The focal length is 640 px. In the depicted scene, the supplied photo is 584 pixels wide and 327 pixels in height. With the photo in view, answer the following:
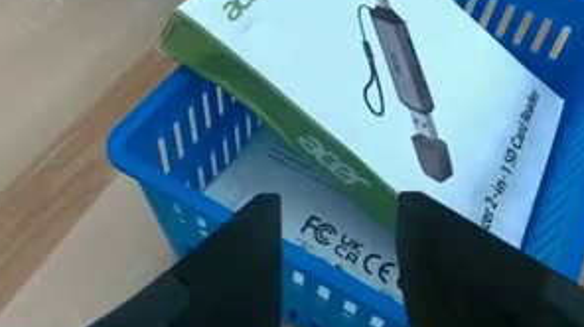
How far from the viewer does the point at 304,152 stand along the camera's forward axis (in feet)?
0.586

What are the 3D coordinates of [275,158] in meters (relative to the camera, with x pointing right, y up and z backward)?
(-0.006, 0.002, -0.219)

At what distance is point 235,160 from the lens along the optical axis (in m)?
0.216

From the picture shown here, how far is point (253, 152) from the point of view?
22.0 cm

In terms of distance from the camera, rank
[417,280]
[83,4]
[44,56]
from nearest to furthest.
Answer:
[417,280]
[44,56]
[83,4]

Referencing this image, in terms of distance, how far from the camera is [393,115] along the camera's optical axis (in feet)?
0.595

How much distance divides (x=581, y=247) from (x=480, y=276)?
0.100 m

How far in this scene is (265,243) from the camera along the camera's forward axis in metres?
0.087

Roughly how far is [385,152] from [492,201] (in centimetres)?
3.7

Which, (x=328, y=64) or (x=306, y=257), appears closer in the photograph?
(x=306, y=257)

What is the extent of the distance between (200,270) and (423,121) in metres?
0.122

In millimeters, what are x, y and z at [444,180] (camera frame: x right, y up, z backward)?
(43, -4, -181)

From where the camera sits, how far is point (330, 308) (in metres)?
0.167

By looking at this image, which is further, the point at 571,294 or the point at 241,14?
the point at 241,14

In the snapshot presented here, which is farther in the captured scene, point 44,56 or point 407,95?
point 44,56

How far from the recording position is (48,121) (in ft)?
0.771

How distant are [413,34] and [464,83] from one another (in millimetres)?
23

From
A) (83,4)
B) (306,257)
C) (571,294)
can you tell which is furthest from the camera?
(83,4)

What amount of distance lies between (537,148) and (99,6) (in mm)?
191

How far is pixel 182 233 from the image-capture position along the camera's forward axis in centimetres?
17.5

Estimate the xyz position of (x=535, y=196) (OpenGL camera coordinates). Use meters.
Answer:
(0.074, -0.010, -0.197)

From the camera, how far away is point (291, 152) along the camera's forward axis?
221 millimetres

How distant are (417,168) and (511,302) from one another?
0.359ft
